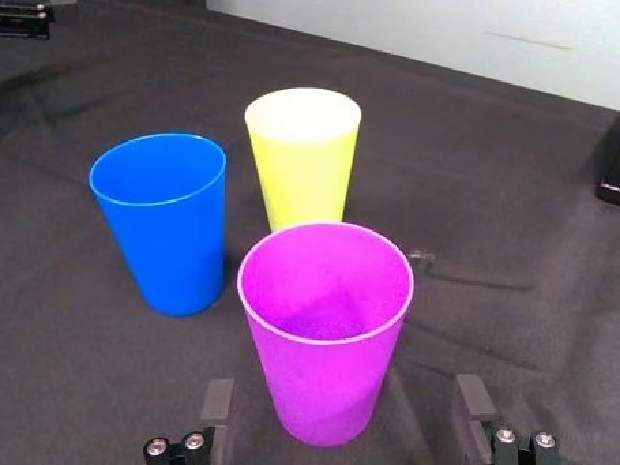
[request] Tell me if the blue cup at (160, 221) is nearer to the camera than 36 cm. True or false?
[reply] true
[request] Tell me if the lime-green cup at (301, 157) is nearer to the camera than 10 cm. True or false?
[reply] false
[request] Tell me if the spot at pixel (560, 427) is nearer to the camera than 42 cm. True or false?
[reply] true
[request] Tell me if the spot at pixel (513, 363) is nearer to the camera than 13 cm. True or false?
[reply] false
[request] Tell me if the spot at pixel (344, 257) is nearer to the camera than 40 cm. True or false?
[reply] true
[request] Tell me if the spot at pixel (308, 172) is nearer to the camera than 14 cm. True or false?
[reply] false
